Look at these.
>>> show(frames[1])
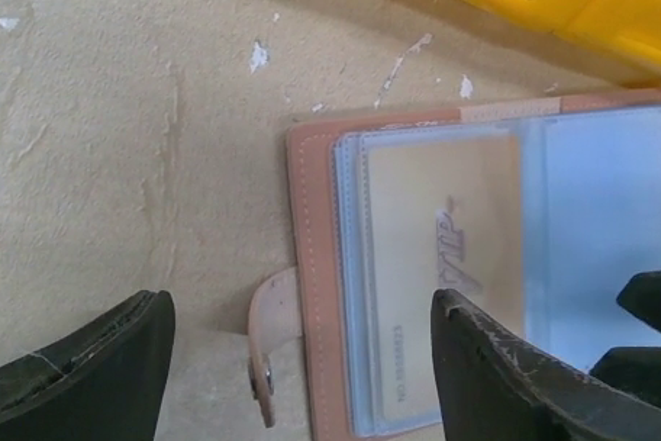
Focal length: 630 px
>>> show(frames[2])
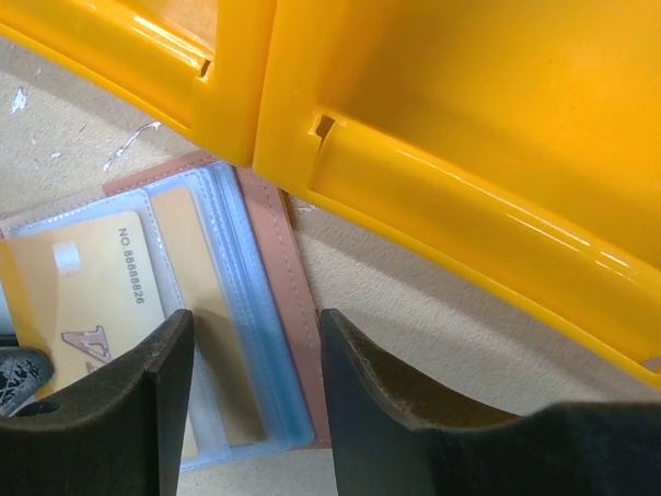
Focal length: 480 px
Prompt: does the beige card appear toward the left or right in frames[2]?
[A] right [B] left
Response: B

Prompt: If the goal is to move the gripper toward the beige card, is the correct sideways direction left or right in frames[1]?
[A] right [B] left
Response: A

